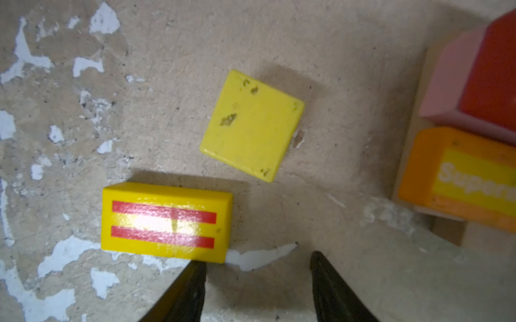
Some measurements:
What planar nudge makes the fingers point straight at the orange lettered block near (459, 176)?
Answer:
0.072m right / 0.054m up
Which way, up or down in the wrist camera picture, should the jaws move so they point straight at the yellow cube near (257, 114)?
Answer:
up
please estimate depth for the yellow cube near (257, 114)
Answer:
0.066m
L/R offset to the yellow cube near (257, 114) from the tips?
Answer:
0.001m right
